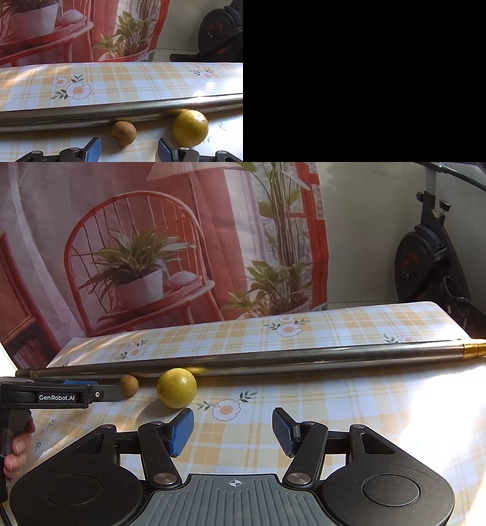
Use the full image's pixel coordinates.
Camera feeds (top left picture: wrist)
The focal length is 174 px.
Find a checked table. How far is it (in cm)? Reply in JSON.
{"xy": [16, 91], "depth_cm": 23.8}
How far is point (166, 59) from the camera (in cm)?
132.0
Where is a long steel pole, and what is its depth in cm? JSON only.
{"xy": [62, 113], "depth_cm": 19.2}
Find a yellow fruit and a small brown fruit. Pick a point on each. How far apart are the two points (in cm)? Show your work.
Yellow fruit: pixel (190, 128), depth ≈ 19.5 cm
Small brown fruit: pixel (124, 132), depth ≈ 19.3 cm
Gap in the image plane ≈ 7.8 cm
Depth gap = 19.5 - 19.3 = 0.2 cm
Distance = √(gap in the image plane² + depth gap²) = √(7.8² + 0.2²) = 7.8 cm
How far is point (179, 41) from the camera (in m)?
1.370
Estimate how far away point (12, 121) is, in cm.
17.4
